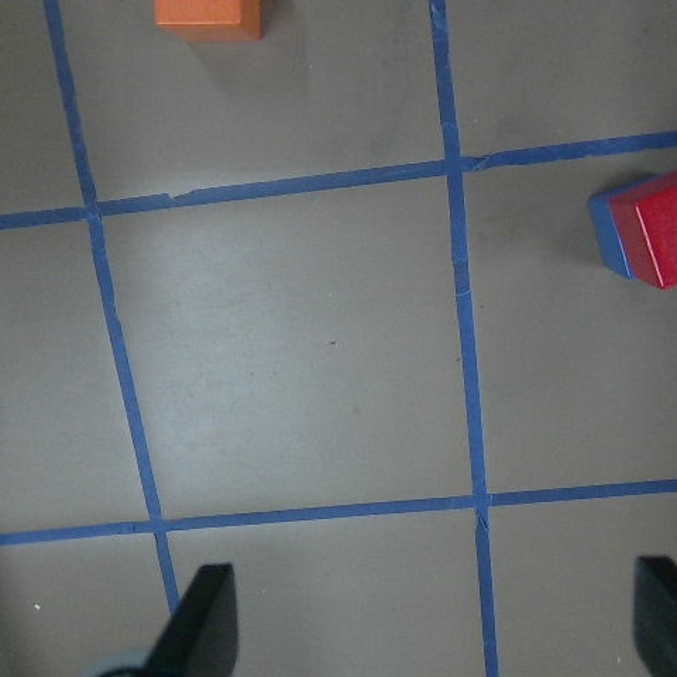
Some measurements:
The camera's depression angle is 74 deg.
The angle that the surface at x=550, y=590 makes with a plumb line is 90 deg.
